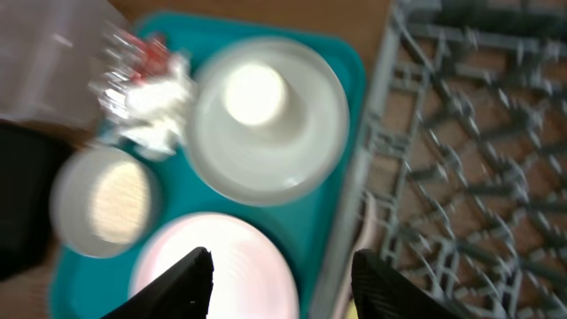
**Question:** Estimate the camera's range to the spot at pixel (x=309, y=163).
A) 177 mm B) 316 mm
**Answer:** B)

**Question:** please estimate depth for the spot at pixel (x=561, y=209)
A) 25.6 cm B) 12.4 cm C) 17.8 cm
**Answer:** A)

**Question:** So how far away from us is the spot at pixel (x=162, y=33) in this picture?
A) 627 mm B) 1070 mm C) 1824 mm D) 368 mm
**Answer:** D)

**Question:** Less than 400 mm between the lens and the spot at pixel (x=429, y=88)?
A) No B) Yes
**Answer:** B)

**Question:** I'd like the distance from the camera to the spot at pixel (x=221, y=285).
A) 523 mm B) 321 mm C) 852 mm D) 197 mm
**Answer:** B)

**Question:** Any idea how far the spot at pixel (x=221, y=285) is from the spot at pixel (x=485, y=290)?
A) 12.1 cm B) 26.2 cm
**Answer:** B)

